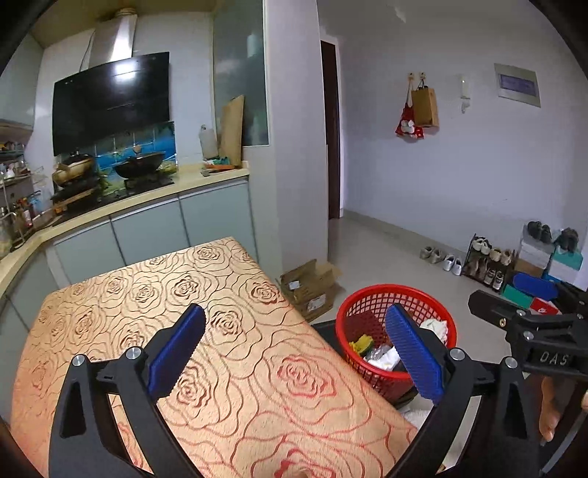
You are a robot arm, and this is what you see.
Tell me the distance from the viewpoint to the point at [112, 149]. A rough figure will do. Say it as you would aloud.
=> Three feet.
Need depth of the point at [304, 229] from the camera. A rough figure will do. Say it as you would aloud.
=> Four feet.
How far apart, point to point, are the point at [340, 128] and the point at [304, 229]? A rough figure will do. Say it as you would aloud.
=> Five feet.
Which of the point at [418, 337] or the point at [424, 89] is the shorter distance from the camera?
=> The point at [418, 337].
